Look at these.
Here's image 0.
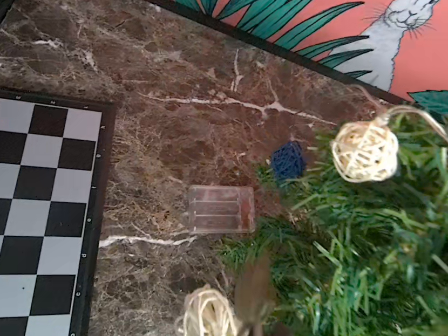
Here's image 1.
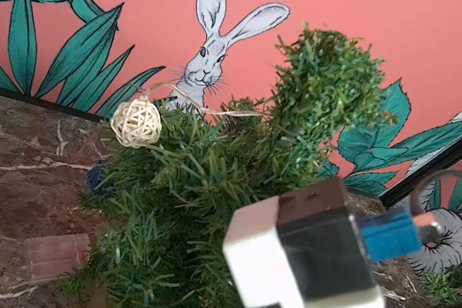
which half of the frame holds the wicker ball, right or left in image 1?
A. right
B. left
B

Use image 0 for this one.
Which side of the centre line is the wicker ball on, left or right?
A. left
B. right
B

